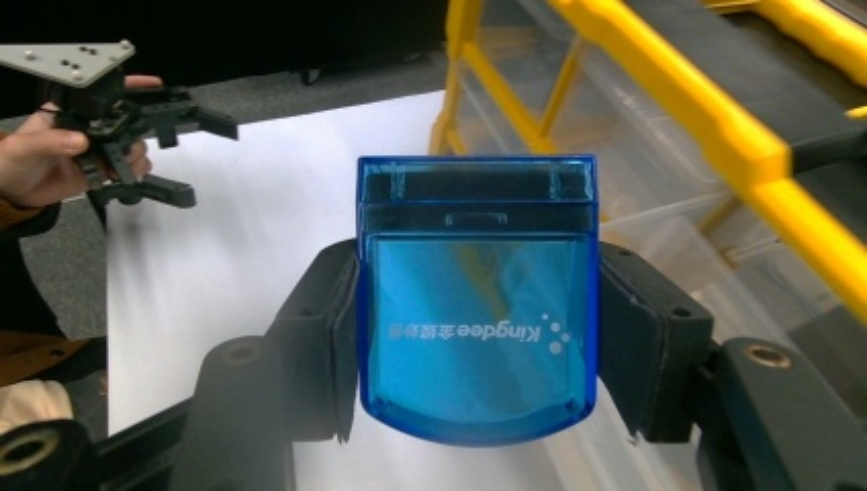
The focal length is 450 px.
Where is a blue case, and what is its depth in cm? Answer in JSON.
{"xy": [479, 224], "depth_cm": 8.5}
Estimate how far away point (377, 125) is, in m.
0.613
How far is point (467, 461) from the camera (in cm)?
38.4
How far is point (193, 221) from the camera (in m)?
0.490
